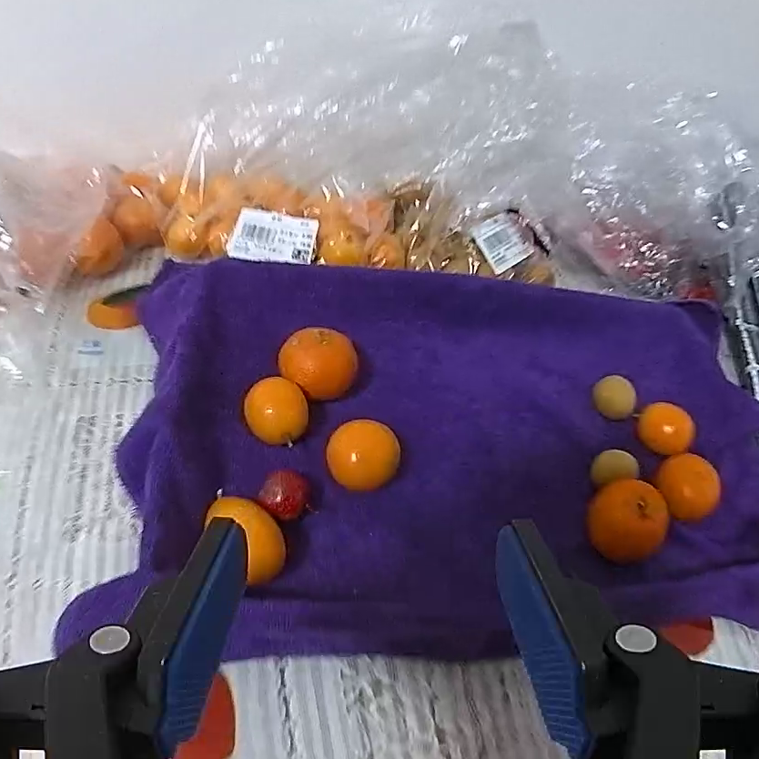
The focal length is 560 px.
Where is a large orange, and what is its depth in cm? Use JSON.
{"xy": [318, 358], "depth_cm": 28.5}
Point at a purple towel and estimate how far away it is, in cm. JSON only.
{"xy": [480, 369], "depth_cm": 33.4}
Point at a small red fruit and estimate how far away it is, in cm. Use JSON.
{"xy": [282, 497], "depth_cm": 24.2}
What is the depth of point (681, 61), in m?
0.407
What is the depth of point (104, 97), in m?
0.359
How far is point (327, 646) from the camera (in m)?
0.209
